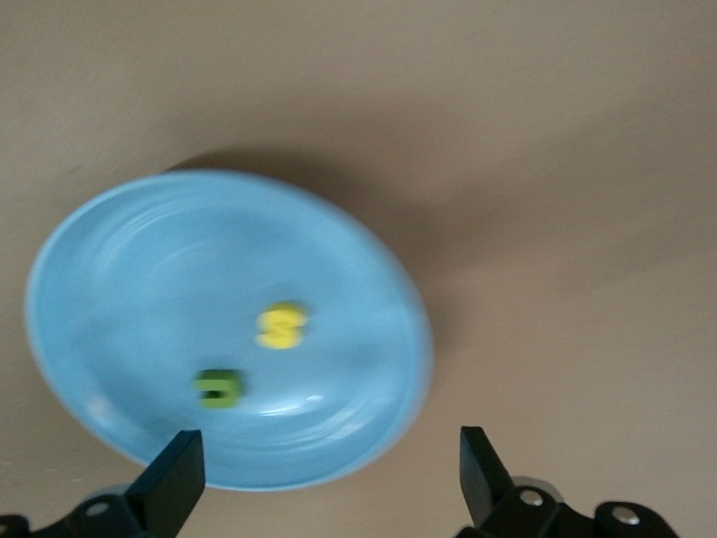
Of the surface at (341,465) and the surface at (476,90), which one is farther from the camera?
The more distant is the surface at (341,465).

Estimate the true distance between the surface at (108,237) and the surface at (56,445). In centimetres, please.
Around 17.7 centimeters.

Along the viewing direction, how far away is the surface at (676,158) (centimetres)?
19.7 centimeters, roughly.

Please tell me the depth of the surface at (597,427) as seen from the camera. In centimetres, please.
The surface at (597,427) sits about 27.5 centimeters away.

